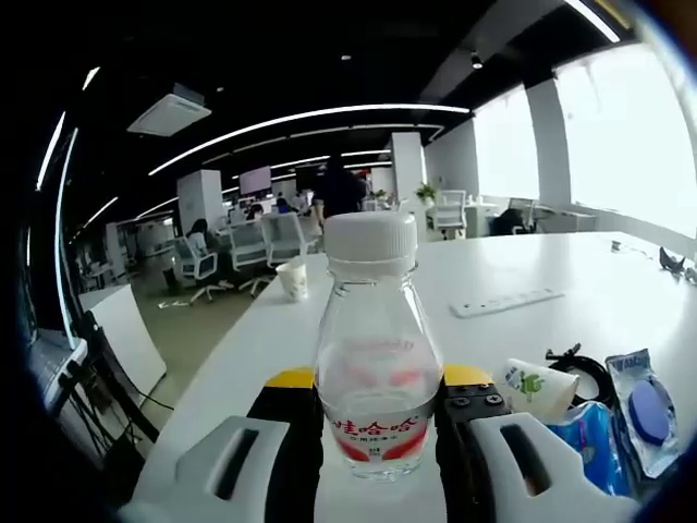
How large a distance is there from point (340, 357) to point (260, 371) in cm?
28.4

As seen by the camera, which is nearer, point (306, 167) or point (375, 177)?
point (306, 167)

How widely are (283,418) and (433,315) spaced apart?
0.369m

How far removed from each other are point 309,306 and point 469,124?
192.11 inches

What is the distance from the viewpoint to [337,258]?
0.074 m

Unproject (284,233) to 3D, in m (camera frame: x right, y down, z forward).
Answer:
(-0.871, -0.351, 2.196)

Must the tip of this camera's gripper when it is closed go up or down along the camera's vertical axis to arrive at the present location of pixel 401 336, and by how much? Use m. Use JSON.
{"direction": "up", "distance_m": 0.027}

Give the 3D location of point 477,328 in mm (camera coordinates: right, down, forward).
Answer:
(174, 98, 341)

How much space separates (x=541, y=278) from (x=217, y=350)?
74.8 centimetres

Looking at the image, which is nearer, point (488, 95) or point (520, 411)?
point (520, 411)

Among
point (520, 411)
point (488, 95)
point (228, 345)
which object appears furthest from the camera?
point (488, 95)

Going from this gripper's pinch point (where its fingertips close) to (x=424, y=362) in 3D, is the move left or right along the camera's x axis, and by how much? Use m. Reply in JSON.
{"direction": "right", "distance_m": 0.022}

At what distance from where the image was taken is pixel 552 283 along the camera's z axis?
1.444 feet

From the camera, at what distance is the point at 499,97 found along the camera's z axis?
2.568 metres

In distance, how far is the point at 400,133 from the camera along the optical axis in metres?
4.942

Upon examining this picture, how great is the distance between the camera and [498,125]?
9.672ft

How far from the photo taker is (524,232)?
84.34 inches

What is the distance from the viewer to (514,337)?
29.8 cm

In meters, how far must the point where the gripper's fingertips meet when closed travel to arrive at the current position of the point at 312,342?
0.260

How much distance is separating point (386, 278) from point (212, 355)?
0.400 m

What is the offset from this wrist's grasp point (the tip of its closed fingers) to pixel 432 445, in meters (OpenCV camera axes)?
(0.061, 0.116, 0.041)

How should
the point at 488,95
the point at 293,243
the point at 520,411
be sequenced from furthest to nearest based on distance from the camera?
the point at 488,95, the point at 293,243, the point at 520,411

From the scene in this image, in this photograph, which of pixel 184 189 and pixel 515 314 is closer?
pixel 515 314

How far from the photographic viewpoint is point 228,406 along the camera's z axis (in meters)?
0.213

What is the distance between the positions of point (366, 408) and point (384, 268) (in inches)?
1.98

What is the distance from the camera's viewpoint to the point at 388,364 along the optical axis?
0.243 feet

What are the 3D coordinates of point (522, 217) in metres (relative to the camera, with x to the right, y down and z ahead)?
(1.724, -0.584, 2.186)
